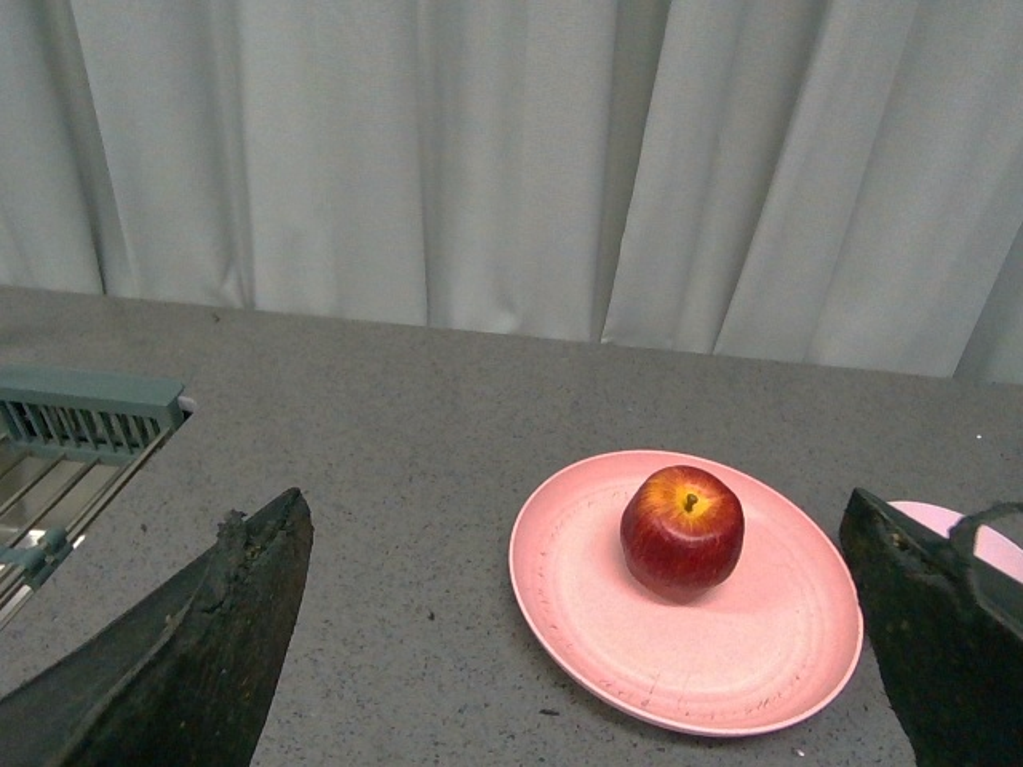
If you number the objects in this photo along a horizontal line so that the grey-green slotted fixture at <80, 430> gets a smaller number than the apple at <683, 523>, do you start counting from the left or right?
left
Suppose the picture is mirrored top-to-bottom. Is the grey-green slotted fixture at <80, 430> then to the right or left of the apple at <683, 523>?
left
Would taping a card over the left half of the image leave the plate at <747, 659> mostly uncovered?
yes
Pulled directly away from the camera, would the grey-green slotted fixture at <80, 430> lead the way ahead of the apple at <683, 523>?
yes
